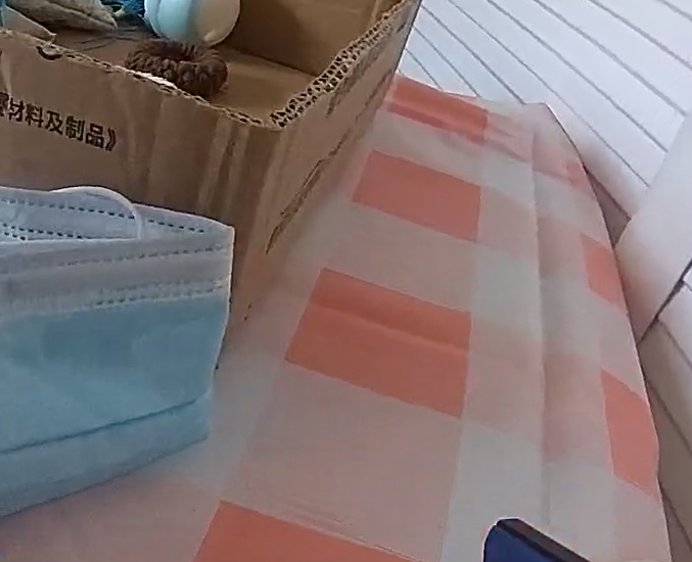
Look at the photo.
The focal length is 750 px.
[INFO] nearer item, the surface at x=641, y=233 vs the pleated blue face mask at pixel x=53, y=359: the pleated blue face mask at pixel x=53, y=359
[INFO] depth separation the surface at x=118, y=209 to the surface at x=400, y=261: 4.5 inches
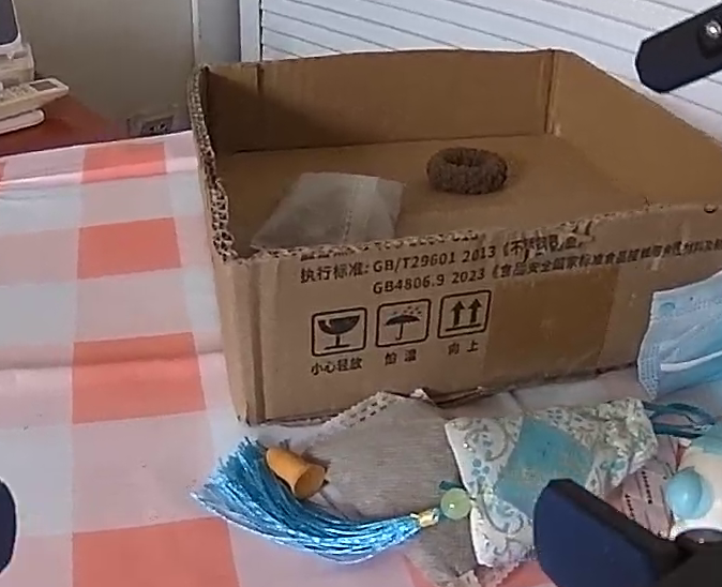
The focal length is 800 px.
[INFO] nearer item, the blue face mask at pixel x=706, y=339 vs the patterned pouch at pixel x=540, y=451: the patterned pouch
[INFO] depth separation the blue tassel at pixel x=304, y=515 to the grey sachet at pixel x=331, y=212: 4.6 inches
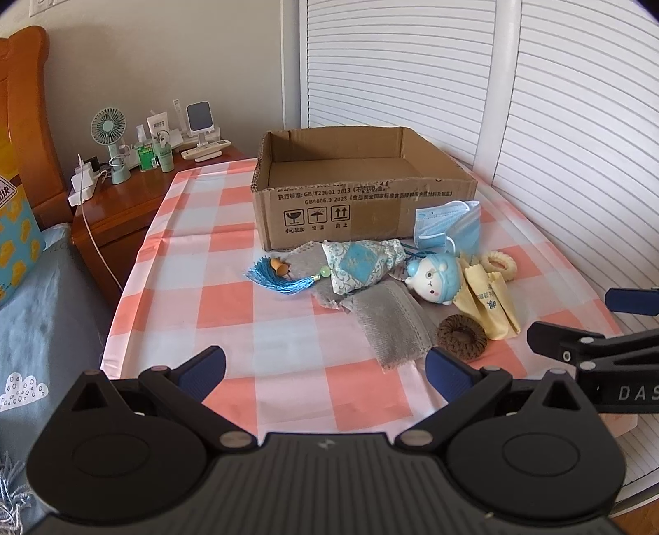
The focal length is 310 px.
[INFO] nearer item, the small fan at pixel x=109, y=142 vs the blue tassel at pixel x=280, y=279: the blue tassel
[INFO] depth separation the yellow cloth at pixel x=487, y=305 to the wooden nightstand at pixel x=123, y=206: 12.2 inches
